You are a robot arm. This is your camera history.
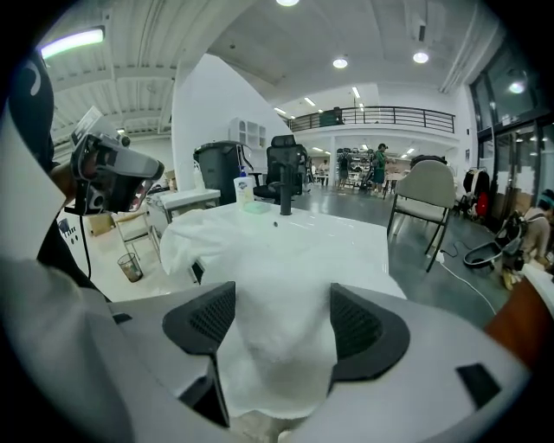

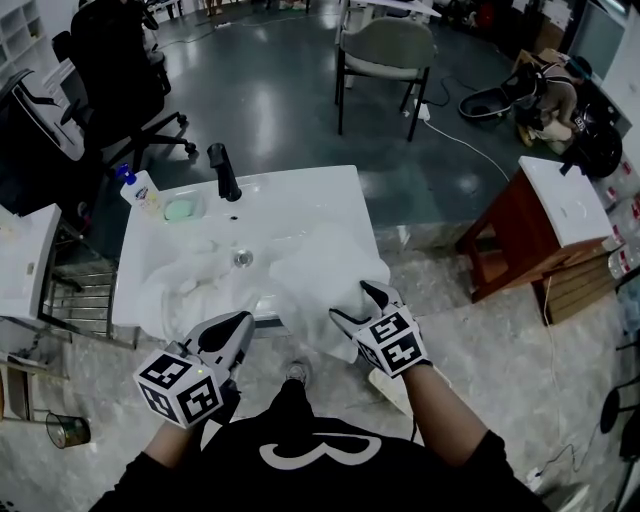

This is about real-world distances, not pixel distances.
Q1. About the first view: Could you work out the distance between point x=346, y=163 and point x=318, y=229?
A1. 4.98 meters.

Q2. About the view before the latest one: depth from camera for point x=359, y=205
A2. 2.67 meters.

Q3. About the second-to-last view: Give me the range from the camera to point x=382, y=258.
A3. 0.24 meters.

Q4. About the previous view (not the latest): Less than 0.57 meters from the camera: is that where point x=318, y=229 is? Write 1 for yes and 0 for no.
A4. 1

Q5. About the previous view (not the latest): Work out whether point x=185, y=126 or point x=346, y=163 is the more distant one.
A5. Point x=346, y=163.

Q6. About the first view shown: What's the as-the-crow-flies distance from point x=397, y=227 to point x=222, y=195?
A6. 2.32 meters.

